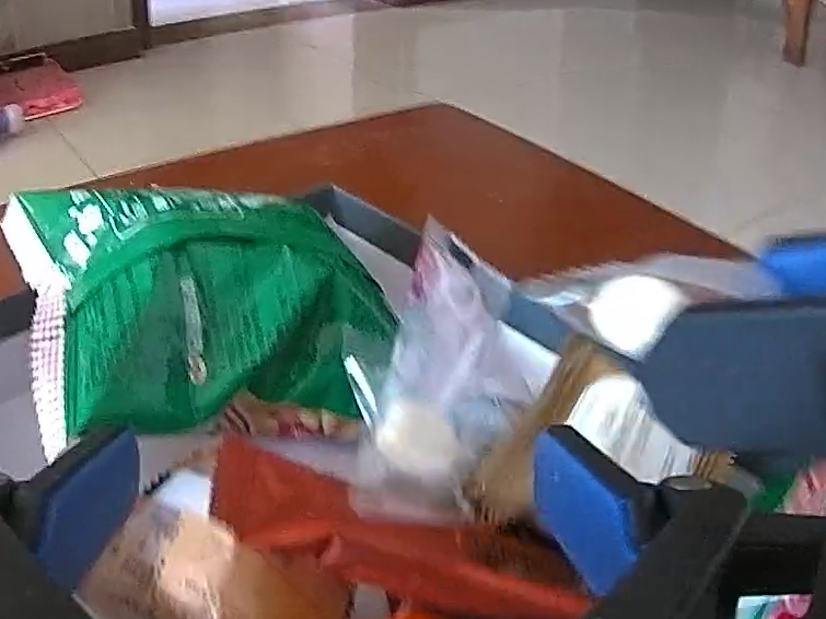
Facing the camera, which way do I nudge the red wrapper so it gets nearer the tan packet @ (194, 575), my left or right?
Right.
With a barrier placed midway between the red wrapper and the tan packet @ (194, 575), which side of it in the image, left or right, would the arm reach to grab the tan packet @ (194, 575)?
Left.
